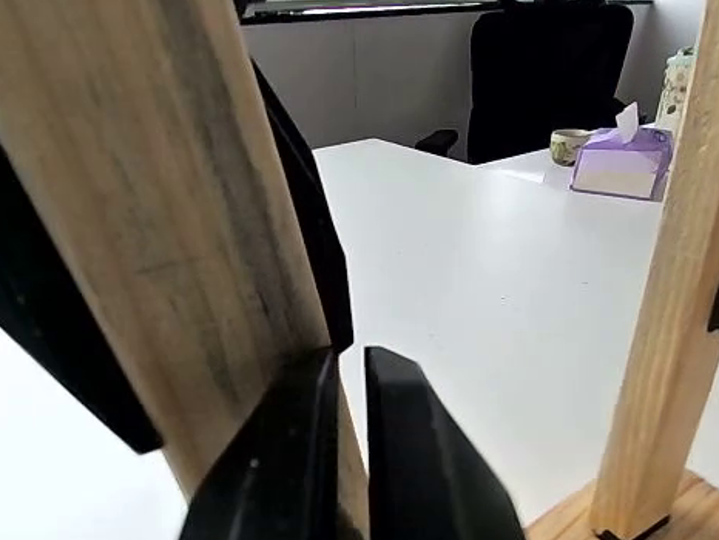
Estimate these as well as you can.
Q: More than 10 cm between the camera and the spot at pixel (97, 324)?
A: No
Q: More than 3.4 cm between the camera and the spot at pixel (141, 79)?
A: Yes
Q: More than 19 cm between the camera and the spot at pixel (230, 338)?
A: No
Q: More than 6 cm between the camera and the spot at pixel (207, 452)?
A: Yes
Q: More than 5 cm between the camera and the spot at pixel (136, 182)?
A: Yes
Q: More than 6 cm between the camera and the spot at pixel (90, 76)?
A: Yes
